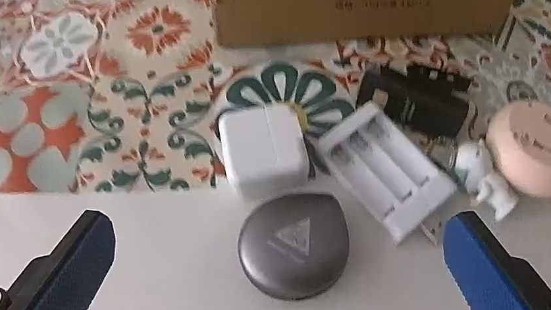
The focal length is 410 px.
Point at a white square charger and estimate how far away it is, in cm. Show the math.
Position in the image: (261, 152)
Edges: (222, 161), (304, 142)
Size in the image = √((304 − 222)² + (161 − 142)²) = 84 px
Actual size ≈ 4.5 cm
Depth = focal length × actual size ÷ size in the image = 410 × 4.5 ÷ 84 = 22.0 cm
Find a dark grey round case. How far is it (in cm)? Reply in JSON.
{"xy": [293, 255], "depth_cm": 18.1}
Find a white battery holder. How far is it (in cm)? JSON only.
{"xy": [382, 166], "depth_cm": 22.8}
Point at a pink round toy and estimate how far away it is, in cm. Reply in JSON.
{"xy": [535, 156], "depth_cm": 19.9}
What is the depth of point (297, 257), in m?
0.180
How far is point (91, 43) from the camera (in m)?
0.310
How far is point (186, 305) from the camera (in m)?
0.189
